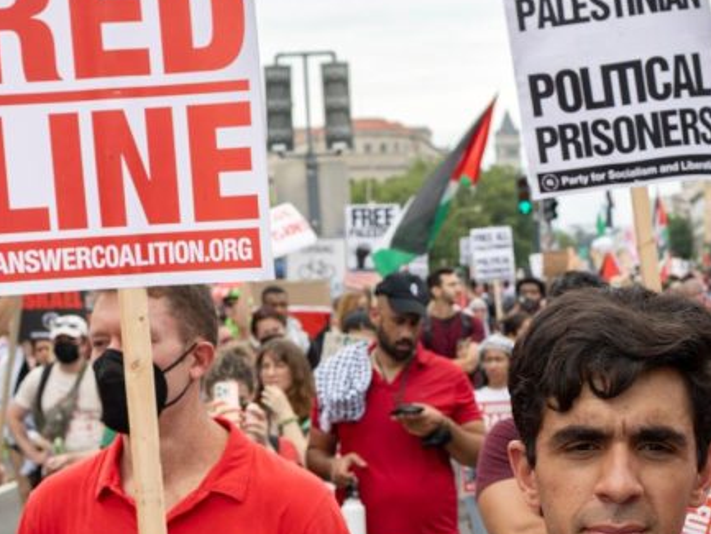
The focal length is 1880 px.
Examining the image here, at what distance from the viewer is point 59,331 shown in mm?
12631

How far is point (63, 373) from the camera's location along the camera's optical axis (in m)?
12.6

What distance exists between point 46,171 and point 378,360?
442 cm

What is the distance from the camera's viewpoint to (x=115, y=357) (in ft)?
14.5

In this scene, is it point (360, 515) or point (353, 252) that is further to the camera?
point (353, 252)

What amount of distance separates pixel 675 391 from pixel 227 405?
17.8ft

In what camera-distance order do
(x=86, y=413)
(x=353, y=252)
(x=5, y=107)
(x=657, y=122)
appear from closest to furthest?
(x=5, y=107) → (x=657, y=122) → (x=86, y=413) → (x=353, y=252)

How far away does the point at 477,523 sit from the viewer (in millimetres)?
10658

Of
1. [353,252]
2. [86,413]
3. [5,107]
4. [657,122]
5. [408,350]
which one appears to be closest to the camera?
[5,107]

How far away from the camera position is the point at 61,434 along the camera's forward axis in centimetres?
1249

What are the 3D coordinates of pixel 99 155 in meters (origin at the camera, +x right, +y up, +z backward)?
(-0.51, 0.22, -3.90)

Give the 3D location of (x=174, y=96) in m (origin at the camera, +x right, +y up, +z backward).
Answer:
(-0.36, 0.34, -3.91)

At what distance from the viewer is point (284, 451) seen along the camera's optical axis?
28.2 feet

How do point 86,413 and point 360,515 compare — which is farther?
point 86,413

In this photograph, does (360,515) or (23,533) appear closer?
(23,533)

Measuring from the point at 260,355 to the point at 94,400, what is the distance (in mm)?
2074

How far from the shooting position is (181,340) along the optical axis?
434 cm

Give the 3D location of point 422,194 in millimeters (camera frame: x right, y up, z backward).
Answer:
(467, 498, -13116)

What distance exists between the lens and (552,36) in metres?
6.98

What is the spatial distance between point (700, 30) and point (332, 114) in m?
17.9

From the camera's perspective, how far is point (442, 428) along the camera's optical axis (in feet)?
26.0

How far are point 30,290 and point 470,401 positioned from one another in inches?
184

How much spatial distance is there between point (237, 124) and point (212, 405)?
12.4 feet
